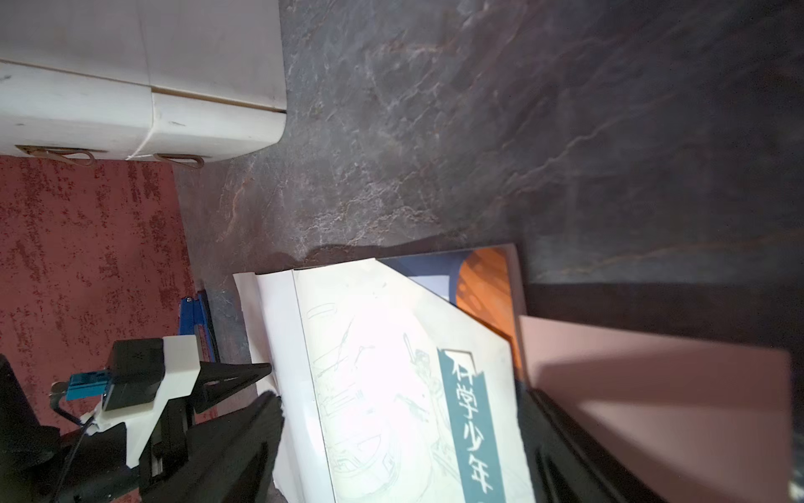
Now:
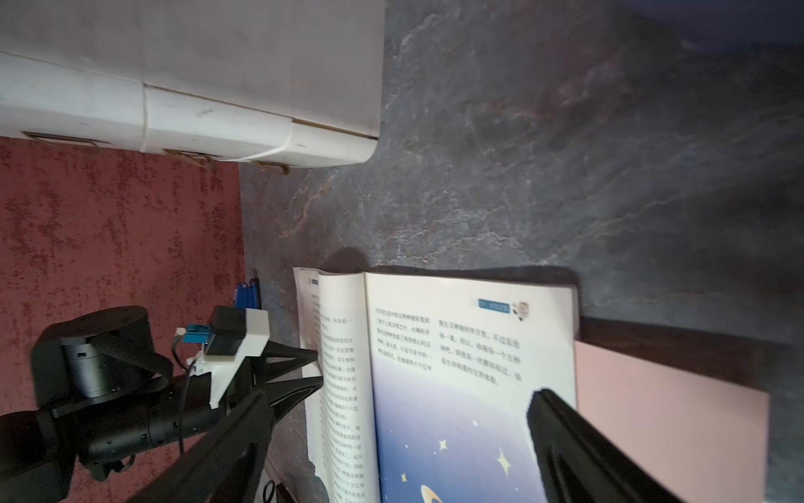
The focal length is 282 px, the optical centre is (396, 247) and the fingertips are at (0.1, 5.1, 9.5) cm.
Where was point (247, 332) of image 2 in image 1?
[165, 371]
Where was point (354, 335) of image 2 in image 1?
[292, 340]
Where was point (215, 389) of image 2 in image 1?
[132, 443]
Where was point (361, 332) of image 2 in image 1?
[298, 336]
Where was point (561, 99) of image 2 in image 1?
[462, 21]
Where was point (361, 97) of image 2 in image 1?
[255, 60]
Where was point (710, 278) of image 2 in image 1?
[654, 230]
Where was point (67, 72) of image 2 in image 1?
out of view
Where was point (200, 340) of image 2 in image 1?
[95, 392]
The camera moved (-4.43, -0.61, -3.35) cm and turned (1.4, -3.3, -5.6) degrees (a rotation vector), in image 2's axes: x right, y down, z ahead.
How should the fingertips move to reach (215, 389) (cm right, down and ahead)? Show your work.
In image 1: (132, 443)
Lens distortion: small
With the camera's turn undone = (132, 443) rotated by (-1.4, 3.3, 5.6) degrees = (140, 418)
Shift in x = 140 - 215 = -75 px
Pixels from centre = 140 - 396 = -256 px
Depth = (focal length × move right - pixels from centre × move ahead) / shift = (282 × (-4.43) - (-256) × (-3.35)) / (-75) = (-1249.26 - 857.6) / (-75) = -2106.86 / (-75) = 28.1 cm
Right of the camera ≈ -18.2 cm
Down from the camera ≈ 13.2 cm
From the fingertips = (right, down, depth) - fingertips = (-18.2, 13.2, 28.1) - (0.1, 5.1, 9.5) = (-18.3, 8.1, 18.6) cm
Between the fingers? no
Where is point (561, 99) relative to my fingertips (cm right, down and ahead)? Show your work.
In image 1: (462, 21)
Lens distortion: small
With the camera's turn undone = (462, 21) rotated by (-1.4, 3.3, 5.6) degrees = (499, 37)
Shift in x = 499 - 561 = -62 px
Pixels from centre = 499 - 396 = 103 px
Depth = (focal length × move right - pixels from centre × move ahead) / shift = (282 × (-4.43) - 103 × (-3.35)) / (-62) = (-1249.26 - (-345.05)) / (-62) = -904.21 / (-62) = 14.6 cm
Right of the camera ≈ 8.6 cm
Down from the camera ≈ -7.1 cm
From the fingertips = (right, down, depth) - fingertips = (8.6, -7.1, 14.6) - (0.1, 5.1, 9.5) = (8.5, -12.2, 5.1) cm
Between the fingers? no
